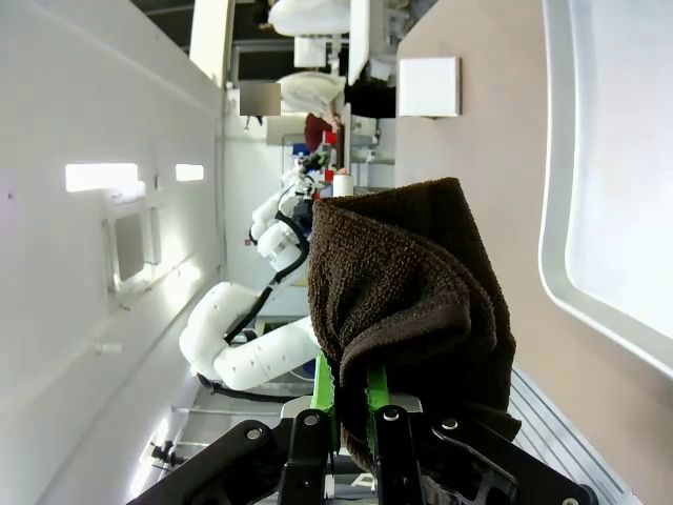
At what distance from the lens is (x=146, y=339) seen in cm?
299.2

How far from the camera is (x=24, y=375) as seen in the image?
1451 mm

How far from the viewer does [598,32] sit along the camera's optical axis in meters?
0.249

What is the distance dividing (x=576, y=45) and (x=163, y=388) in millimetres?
3773

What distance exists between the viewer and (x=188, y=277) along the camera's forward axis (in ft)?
13.355

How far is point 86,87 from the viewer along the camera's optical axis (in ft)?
6.537

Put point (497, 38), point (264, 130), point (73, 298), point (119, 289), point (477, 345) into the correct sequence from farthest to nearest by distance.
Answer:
point (264, 130) > point (119, 289) > point (73, 298) > point (497, 38) > point (477, 345)

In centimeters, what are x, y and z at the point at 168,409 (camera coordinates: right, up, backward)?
(-167.4, -144.5, -328.1)

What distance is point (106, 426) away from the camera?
7.138 ft

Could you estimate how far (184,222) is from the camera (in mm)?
3972

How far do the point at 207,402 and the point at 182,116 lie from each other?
10.616ft

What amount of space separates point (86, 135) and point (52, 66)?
58.9cm

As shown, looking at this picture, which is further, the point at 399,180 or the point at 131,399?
the point at 131,399

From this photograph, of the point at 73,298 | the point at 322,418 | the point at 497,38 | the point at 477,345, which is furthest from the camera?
the point at 73,298

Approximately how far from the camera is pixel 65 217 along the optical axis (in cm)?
193.3

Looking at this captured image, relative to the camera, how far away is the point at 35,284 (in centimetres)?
162.9

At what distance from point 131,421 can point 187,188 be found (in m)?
2.553

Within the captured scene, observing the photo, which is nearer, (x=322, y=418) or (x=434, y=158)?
(x=322, y=418)

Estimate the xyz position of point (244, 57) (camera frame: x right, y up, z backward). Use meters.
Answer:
(-1.298, 2.748, -4.557)

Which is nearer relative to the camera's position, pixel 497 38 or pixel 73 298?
pixel 497 38

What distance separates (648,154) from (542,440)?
0.317 meters

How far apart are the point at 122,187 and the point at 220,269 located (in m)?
2.565

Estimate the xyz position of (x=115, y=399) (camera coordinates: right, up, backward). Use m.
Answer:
(-1.666, -1.019, -2.360)
